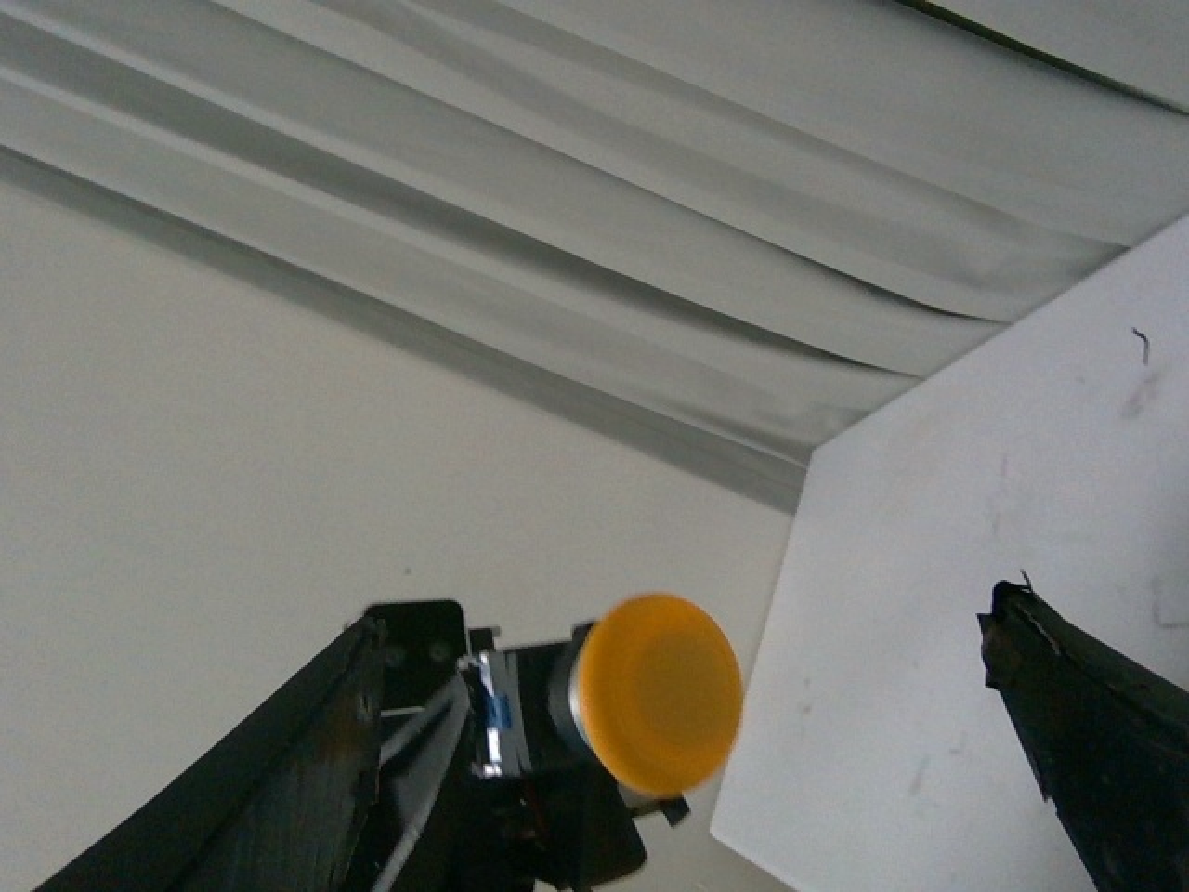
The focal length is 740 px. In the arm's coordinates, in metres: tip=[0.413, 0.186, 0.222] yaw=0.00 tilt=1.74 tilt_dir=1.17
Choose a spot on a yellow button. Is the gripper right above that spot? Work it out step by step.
Yellow button: at (658, 686)
Spot straight below the gripper: right of the picture
Gap right in the picture ≈ -0.014 m
Gap up in the picture ≈ 0.017 m
Picture right, in the arm's axes = (cos(yaw), sin(yaw)) = (cos(0.00), sin(0.00)) = (1.000, 0.000)
Picture up, in the arm's axes = (-sin(yaw), cos(yaw)) = (0.000, 1.000)
Move = gap right × picture right + gap up × picture up = -0.014 × (1.000, 0.000) + 0.017 × (0.000, 1.000) = (-0.014, 0.017) m
Target = tip + move = (0.413, 0.186) + (-0.014, 0.017) = (0.399, 0.203) m
Distance to move = √((-0.014)² + 0.017²) = 0.022 m
Lined up (within 0.02 m)? 0.022 ≥ 0.02, so no
